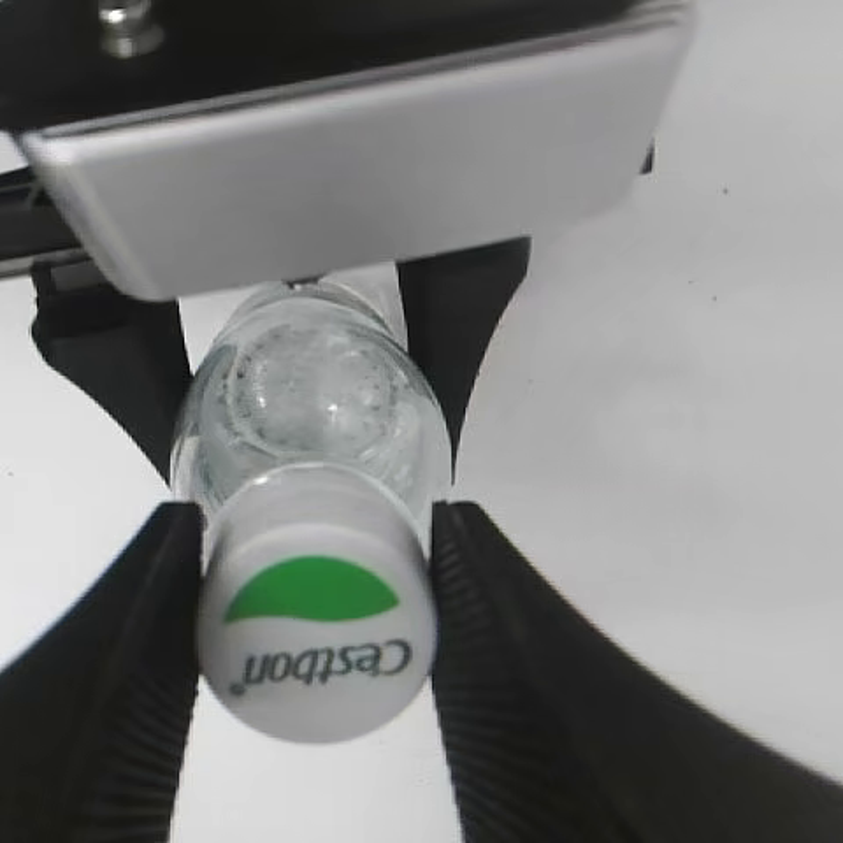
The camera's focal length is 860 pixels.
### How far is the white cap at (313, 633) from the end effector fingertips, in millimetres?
~17 millimetres

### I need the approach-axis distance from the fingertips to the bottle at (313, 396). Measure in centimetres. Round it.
~4 centimetres

